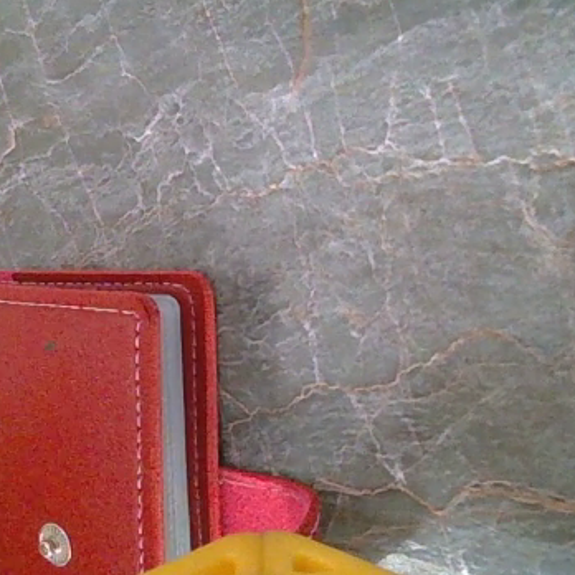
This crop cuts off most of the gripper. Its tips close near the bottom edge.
<question>I need the distance between the fingertips and the red card holder @ (45, 356).</question>
<answer>6 cm.</answer>
